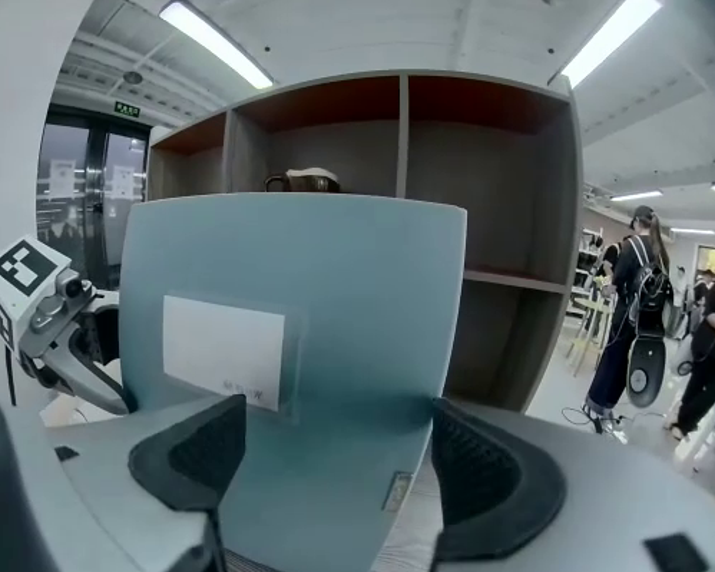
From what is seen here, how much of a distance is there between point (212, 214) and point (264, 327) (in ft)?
0.21

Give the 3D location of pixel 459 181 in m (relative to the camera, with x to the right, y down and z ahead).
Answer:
(0.190, -0.192, 0.365)

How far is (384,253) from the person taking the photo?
0.298 ft

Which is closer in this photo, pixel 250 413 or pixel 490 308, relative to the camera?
pixel 250 413

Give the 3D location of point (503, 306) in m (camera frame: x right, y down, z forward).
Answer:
(0.283, 0.037, 0.382)

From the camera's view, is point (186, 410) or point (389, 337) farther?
point (389, 337)

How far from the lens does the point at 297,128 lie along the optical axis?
1.333ft

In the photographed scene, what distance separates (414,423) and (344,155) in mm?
458

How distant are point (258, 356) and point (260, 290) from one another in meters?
0.03

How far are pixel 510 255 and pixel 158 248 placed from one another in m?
0.49

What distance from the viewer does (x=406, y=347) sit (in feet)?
0.29

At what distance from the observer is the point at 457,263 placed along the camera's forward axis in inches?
3.56

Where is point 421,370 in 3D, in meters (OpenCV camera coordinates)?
(0.028, 0.036, 0.089)

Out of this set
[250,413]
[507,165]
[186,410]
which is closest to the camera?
[186,410]

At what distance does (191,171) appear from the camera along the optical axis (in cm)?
49.4

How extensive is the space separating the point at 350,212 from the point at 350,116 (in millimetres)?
404

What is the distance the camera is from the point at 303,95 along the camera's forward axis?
0.951 ft

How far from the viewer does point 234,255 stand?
0.09 m

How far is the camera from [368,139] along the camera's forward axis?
386mm

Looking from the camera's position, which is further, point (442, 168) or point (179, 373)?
point (442, 168)

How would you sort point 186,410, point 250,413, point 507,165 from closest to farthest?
point 186,410 → point 250,413 → point 507,165

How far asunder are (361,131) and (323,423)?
478 mm

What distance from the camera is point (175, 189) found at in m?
0.47
